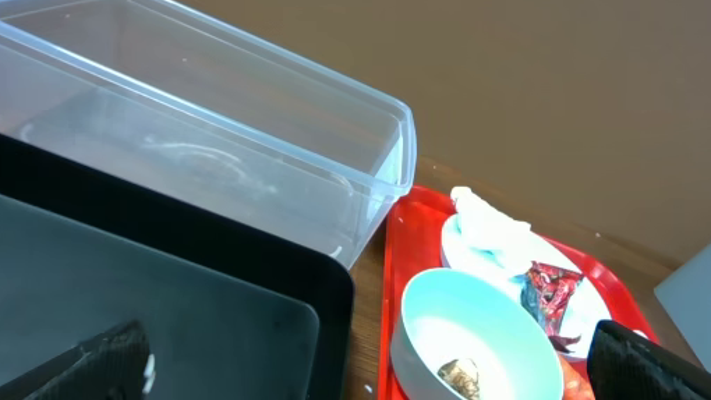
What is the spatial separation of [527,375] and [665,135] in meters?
0.428

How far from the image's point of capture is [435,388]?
26.9cm

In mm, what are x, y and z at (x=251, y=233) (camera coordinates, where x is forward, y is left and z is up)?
(309, 70, -22)

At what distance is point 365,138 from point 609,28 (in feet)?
1.064

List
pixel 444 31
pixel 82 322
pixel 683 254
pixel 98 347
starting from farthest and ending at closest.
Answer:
pixel 683 254 → pixel 444 31 → pixel 82 322 → pixel 98 347

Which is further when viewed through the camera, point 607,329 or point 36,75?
point 36,75

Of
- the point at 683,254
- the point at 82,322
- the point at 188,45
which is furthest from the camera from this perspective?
the point at 683,254

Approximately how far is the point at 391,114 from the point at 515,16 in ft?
0.704

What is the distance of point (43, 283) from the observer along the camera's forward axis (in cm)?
26.4

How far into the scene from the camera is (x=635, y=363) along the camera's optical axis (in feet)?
0.258

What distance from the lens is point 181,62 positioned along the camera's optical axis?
469 millimetres

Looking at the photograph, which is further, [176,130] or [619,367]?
[176,130]

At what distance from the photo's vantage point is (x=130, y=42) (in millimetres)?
465

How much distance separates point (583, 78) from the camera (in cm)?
54.8

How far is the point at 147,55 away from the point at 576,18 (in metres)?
0.485

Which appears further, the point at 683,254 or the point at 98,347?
the point at 683,254

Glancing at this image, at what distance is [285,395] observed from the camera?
0.874 feet

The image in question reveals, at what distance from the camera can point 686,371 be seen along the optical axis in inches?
2.71

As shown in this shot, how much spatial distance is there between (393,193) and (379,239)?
0.412ft

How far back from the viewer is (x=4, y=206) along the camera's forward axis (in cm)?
29.5

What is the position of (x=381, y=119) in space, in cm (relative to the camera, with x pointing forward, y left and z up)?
(46.5, -2.7, 8.4)

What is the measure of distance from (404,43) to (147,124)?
1.174 ft

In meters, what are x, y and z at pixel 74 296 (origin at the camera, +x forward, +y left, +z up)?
(0.265, 0.160, -0.055)
